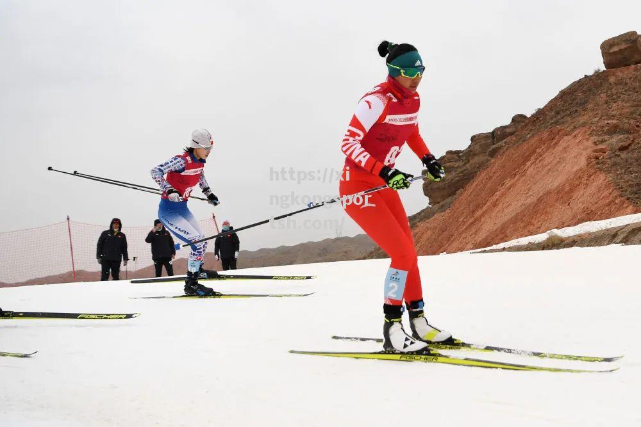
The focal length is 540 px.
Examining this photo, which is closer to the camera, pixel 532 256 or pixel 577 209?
pixel 532 256

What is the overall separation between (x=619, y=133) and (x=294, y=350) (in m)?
25.2

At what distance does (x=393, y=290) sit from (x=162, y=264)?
35.7 feet

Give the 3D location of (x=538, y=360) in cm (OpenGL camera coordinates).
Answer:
(147, -100, -368)

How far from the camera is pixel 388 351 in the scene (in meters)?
4.08

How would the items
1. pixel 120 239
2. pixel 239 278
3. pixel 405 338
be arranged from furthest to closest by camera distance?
pixel 120 239
pixel 239 278
pixel 405 338

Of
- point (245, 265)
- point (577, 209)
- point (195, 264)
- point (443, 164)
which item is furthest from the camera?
point (245, 265)

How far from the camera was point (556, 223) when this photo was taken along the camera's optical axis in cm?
2208

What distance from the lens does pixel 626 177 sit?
2125 centimetres

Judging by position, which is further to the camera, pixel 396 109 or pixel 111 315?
pixel 111 315

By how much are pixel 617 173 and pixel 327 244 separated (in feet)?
172

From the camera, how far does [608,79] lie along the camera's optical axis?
28.6 metres

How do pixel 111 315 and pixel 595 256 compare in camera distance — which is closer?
pixel 111 315

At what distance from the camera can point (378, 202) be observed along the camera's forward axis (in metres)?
4.33

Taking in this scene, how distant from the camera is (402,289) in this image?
4168 millimetres

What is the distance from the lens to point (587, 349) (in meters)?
3.92

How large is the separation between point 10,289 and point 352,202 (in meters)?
9.65

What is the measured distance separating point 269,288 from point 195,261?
1.33 meters

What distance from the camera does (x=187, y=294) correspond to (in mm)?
8469

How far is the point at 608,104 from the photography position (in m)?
27.1

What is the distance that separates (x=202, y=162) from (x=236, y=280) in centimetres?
295

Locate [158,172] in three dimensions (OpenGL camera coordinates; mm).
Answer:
(-2483, 627, -8320)

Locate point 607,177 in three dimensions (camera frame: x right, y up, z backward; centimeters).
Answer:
(1155, 145, -2192)
